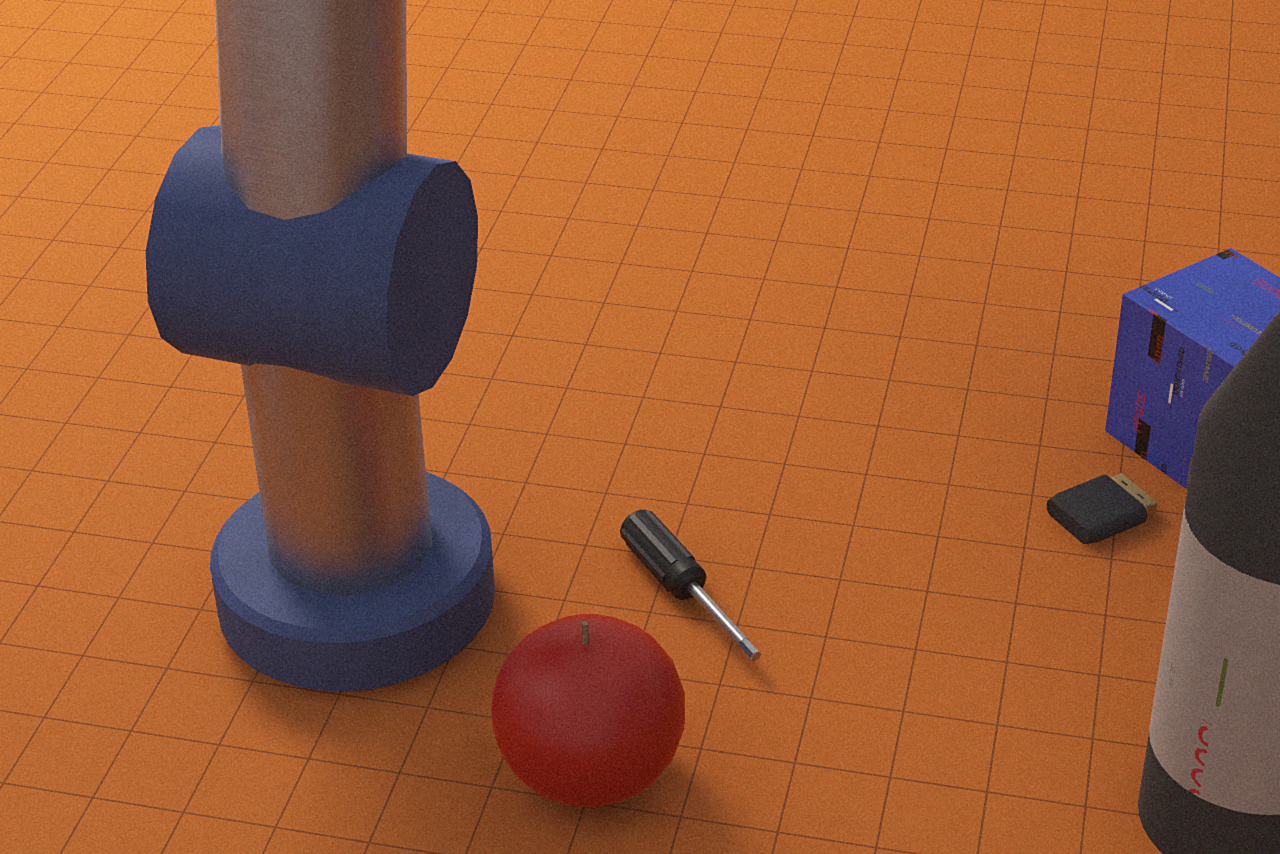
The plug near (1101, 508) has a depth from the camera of 105.0 centimetres.
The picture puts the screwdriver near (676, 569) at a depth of 101.0 centimetres.
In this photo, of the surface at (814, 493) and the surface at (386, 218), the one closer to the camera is the surface at (386, 218).
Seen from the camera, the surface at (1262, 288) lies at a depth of 106.5 centimetres.
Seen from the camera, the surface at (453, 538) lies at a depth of 100.2 centimetres.
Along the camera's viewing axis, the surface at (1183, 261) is 123.2 centimetres out.
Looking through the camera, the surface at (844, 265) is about 123.5 centimetres away.
